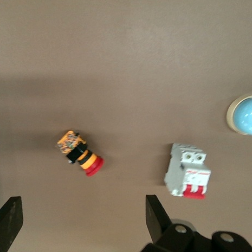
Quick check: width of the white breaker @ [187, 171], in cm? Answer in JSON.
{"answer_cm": 6.7}

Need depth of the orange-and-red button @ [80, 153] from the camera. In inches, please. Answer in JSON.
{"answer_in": 12.9}

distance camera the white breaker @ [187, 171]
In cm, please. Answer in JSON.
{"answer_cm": 30.1}

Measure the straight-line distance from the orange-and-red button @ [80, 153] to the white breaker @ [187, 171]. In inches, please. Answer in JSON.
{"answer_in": 6.3}

